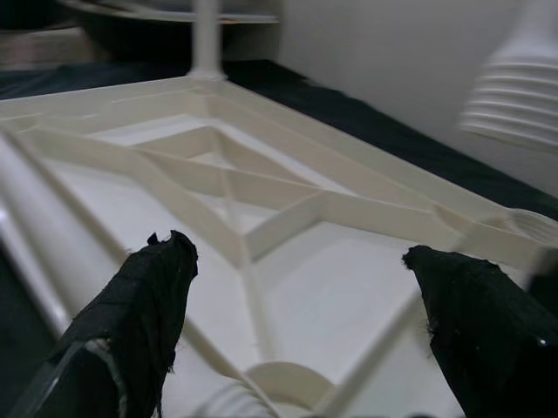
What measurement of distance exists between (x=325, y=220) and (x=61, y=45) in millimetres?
872

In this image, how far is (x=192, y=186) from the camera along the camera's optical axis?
0.349 m

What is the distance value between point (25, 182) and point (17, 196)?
24 millimetres

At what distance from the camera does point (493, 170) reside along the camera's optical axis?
19.48 inches

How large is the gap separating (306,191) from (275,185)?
30mm

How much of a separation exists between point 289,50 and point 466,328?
2.621ft

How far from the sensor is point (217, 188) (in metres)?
0.345

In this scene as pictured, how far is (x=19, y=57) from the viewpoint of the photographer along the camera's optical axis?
82.4cm

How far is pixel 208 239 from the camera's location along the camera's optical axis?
0.290 m

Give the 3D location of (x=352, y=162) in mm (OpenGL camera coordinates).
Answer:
(78, 50, -394)

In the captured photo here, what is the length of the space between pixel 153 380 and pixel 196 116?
1.482 ft

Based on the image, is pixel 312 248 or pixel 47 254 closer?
pixel 47 254

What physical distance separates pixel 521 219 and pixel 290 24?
0.623 meters

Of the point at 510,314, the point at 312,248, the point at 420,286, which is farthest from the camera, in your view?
the point at 312,248

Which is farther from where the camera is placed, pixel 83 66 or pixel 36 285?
pixel 83 66

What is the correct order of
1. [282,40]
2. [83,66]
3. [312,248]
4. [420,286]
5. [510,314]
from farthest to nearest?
[282,40]
[83,66]
[312,248]
[420,286]
[510,314]

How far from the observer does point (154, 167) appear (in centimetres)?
34.3

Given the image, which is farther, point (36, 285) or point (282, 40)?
point (282, 40)

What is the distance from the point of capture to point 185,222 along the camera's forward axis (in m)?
0.306

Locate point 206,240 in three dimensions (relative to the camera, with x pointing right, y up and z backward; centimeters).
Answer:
(-6.2, -2.8, -29.1)

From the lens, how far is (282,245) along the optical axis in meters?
0.302

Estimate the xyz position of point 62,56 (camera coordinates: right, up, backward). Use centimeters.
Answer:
(-53.9, 37.0, -86.3)

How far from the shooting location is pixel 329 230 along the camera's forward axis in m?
0.329
